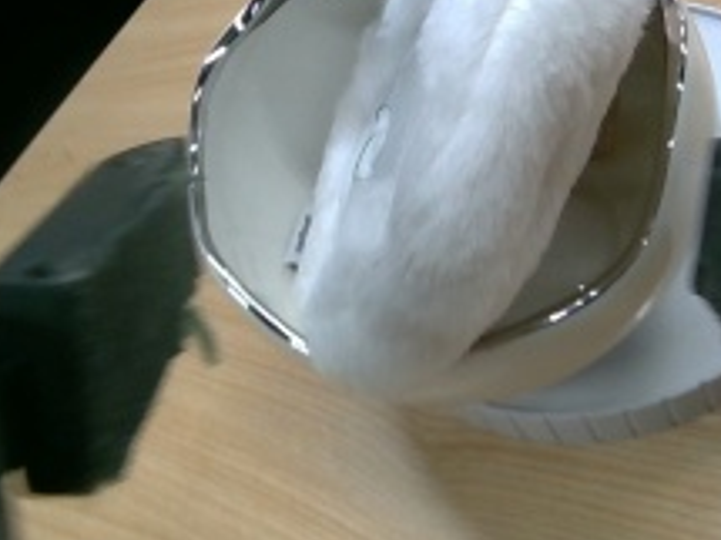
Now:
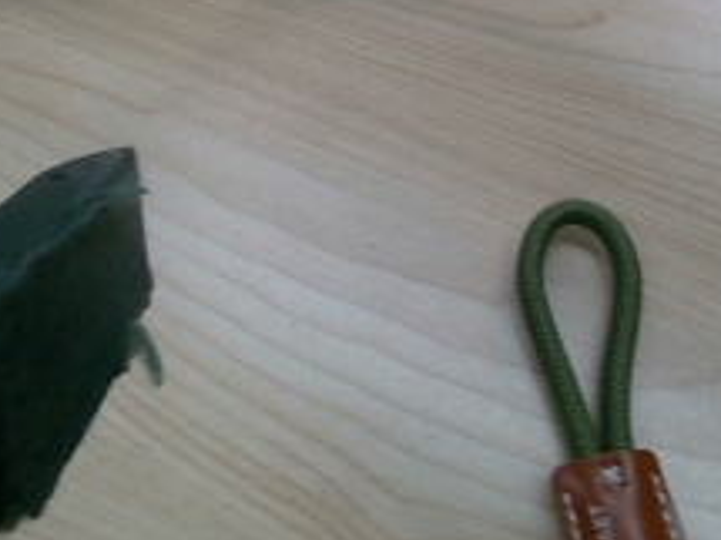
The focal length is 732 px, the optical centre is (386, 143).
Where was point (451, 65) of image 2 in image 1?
out of view
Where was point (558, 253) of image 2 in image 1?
out of view
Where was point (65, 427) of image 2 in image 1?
on the gripper
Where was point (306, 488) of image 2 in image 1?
out of view
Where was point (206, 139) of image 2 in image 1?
out of view
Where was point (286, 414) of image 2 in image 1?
out of view
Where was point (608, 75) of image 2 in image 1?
out of view
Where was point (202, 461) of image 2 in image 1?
out of view
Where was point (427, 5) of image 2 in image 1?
out of view
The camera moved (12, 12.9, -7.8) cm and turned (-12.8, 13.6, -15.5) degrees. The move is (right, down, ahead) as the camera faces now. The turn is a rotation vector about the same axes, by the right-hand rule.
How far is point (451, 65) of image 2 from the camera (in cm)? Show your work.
In image 1: out of view, so can't triangulate
Estimated depth ≈ 23.9 cm
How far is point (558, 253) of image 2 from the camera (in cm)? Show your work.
In image 1: out of view, so can't triangulate
Estimated depth ≈ 20.1 cm
